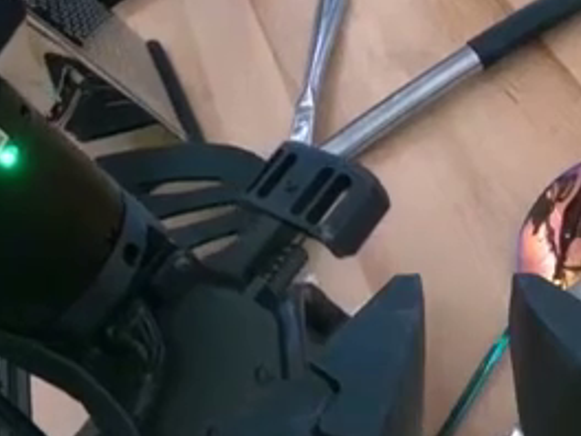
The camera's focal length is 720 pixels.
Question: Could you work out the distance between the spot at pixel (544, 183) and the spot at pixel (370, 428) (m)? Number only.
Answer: 0.283

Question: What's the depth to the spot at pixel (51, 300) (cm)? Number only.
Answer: 18.7

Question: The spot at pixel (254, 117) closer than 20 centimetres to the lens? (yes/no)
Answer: No.

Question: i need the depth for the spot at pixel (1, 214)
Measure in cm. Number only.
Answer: 17.2

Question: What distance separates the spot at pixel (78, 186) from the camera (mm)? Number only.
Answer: 185

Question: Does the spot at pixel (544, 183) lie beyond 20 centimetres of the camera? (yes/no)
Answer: Yes.

